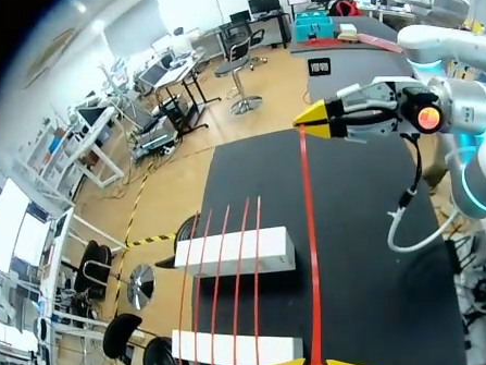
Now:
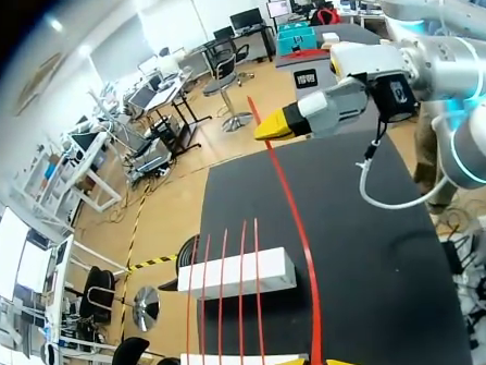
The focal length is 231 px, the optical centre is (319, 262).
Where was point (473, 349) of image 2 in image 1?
[467, 350]
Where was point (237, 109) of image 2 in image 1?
[247, 92]
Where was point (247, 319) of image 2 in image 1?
[243, 299]
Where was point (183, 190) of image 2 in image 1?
[186, 169]
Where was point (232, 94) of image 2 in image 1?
[243, 77]
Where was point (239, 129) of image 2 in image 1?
[248, 112]
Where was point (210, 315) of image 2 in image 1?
[205, 292]
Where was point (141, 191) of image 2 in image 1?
[145, 168]
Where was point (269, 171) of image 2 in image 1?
[274, 153]
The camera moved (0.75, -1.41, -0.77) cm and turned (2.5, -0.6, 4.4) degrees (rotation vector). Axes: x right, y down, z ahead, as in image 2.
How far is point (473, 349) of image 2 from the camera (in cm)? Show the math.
In image 1: (467, 350)
Lens distortion: too large to triangulate
Depth by eye ≈ 102.2 cm
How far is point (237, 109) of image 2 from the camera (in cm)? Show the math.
In image 1: (247, 92)
Lens distortion: too large to triangulate
Depth by eye ≈ 225.2 cm
